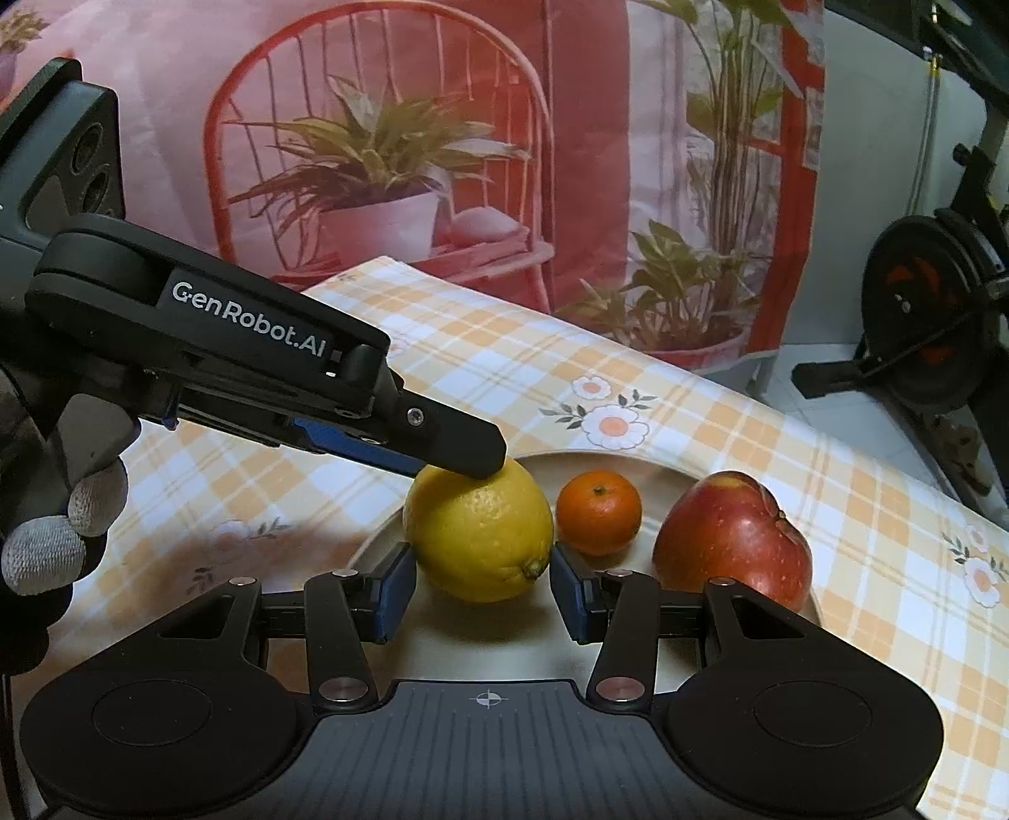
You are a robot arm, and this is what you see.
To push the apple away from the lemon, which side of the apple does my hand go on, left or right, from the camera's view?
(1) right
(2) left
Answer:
2
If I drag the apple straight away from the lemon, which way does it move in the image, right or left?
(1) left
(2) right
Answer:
2
